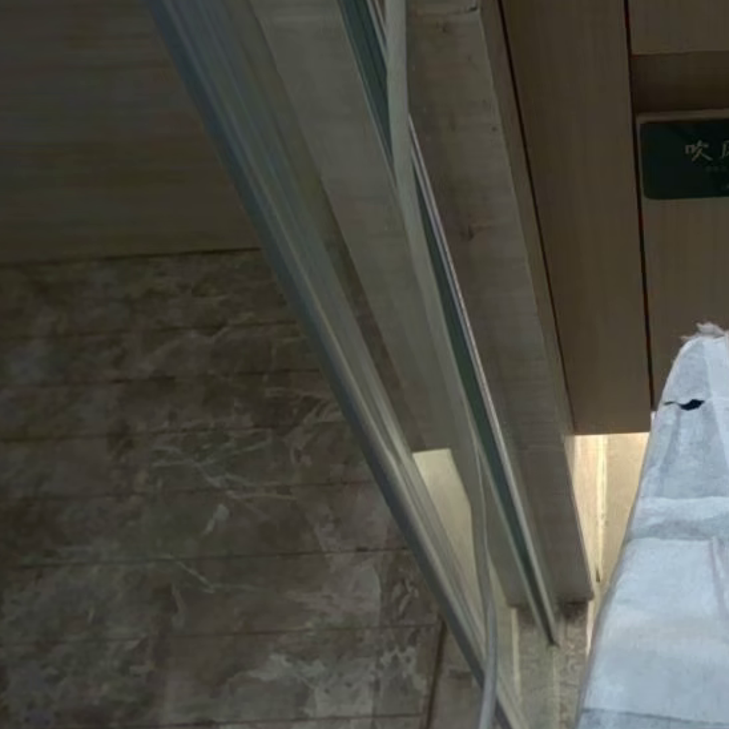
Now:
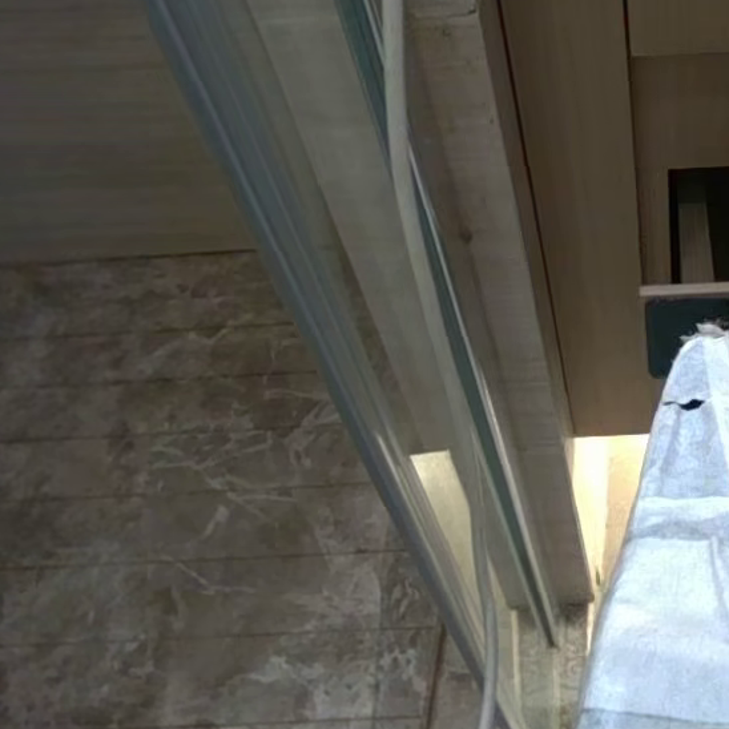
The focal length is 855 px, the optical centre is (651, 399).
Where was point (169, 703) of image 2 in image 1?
[169, 701]
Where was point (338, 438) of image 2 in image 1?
[339, 436]
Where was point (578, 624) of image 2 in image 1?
[577, 622]
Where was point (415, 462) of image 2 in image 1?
[417, 460]
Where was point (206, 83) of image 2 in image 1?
[211, 79]
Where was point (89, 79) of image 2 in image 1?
[90, 78]
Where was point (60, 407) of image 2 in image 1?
[60, 406]
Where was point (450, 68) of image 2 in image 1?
[451, 66]
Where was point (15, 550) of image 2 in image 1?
[15, 548]
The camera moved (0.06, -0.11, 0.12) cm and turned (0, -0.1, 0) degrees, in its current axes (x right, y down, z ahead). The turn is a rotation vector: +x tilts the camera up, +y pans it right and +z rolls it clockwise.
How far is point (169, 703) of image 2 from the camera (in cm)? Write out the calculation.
Same point in image 1: (169, 701)
Lens distortion: small
Without the rotation = (169, 701) rotated by (0, 0.1, 0) degrees = (171, 701)
Disparity in x = 171 - 169 = 2 px, too small to triangulate
Estimated depth ~ 70.9 cm
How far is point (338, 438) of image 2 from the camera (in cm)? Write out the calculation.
Same point in image 1: (339, 436)
Lens distortion: small
Without the rotation = (339, 436) rotated by (0, 0.1, 0) degrees = (341, 436)
Disparity in x = 341 - 338 = 3 px, too small to triangulate
Estimated depth ~ 90.4 cm
